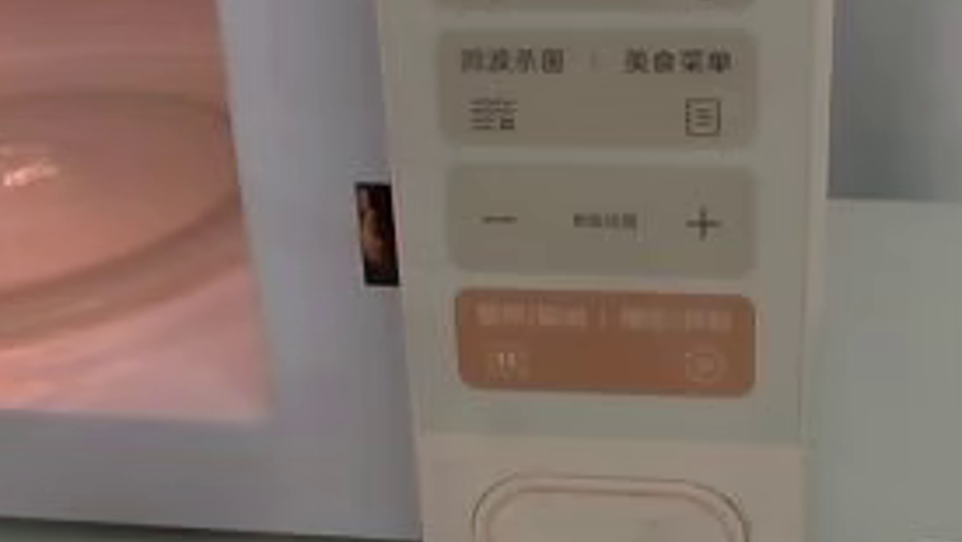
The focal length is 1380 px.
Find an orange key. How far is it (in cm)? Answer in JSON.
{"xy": [603, 340], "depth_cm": 27.2}
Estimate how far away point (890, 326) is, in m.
0.449
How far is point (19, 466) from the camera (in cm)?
33.0
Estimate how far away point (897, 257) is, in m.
0.493
